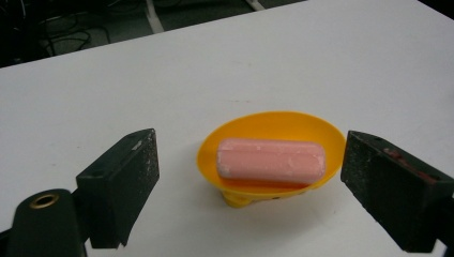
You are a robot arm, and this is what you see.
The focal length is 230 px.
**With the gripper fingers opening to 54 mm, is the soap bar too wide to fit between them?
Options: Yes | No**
No

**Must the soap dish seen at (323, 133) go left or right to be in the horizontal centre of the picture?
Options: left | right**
left

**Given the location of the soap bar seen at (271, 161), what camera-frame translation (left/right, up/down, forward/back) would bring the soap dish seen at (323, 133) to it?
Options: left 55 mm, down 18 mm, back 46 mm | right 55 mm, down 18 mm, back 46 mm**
left 55 mm, down 18 mm, back 46 mm

